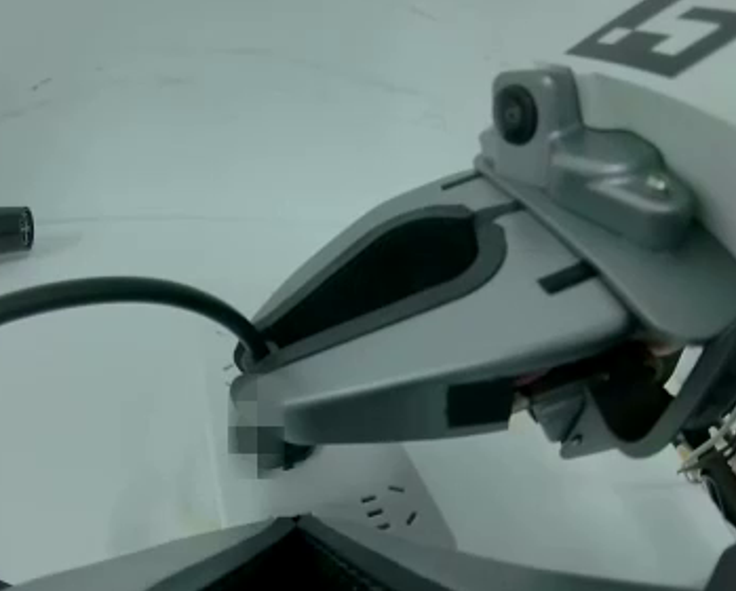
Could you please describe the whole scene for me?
A grey robotic gripper with a small camera mounted on it reaches in from the right, with a black cable running to its tip. Beneath it is a white object with socket slots on a pale surface, and the end of a dark cylinder shows at the left edge. Part of another gripper is visible along the bottom.
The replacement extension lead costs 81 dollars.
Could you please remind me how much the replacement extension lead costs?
The replacement extension lead costs 81 dollars.
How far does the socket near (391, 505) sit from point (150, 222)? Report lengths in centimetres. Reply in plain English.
It's about 41.3 centimetres.
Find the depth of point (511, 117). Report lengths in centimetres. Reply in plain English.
11.1 centimetres, roughly.
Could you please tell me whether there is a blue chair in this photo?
No, there isn't.
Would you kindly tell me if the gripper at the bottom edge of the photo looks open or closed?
It looks closed, with its tips meeting near the bottom centre.
